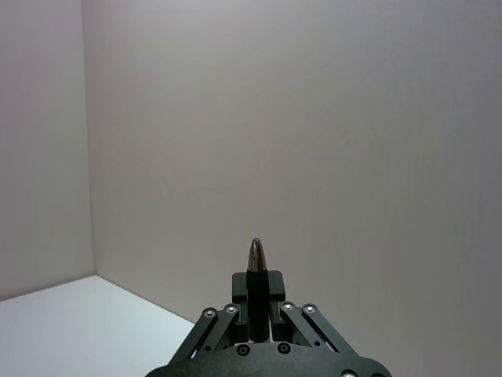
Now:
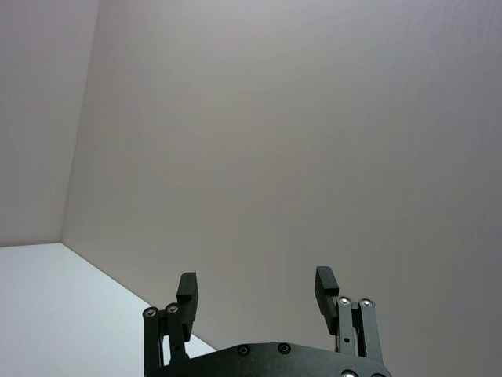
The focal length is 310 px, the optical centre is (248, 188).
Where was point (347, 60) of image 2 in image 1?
[325, 33]
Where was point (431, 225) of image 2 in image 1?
[448, 185]
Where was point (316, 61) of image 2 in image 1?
[294, 42]
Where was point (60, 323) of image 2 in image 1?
[103, 352]
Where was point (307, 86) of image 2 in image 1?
[290, 69]
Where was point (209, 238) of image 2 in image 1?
[229, 243]
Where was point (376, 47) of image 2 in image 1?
[351, 12]
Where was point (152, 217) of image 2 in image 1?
[172, 234]
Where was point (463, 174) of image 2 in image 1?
[472, 123]
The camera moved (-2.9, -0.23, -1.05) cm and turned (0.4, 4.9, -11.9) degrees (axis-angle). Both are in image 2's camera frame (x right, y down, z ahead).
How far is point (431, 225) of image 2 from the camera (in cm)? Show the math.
Same point in image 1: (448, 185)
Lens distortion: small
Without the rotation = (448, 185) rotated by (-0.4, -4.9, 11.9) degrees = (409, 224)
Disparity in x = 409 − 431 = -22 px
Pixels from centre = 409 − 248 = 161 px
Depth = (focal length × move right − pixels from centre × move ahead) ÷ disparity = (310 × (-2.9) − 161 × (-1.05)) ÷ (-22) = (-899 − (-169.05)) ÷ (-22) = -729.95 ÷ (-22) = 33.2 cm
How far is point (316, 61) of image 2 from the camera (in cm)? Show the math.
Same point in image 1: (294, 42)
Lens distortion: small
Without the rotation = (294, 42) rotated by (-0.4, -4.9, 11.9) degrees = (296, 56)
Disparity in x = 296 − 316 = -20 px
Pixels from centre = 296 − 248 = 48 px
Depth = (focal length × move right − pixels from centre × move ahead) ÷ disparity = (310 × (-2.9) − 48 × (-1.05)) ÷ (-20) = (-899 − (-50.4)) ÷ (-20) = -848.6 ÷ (-20) = 42.4 cm
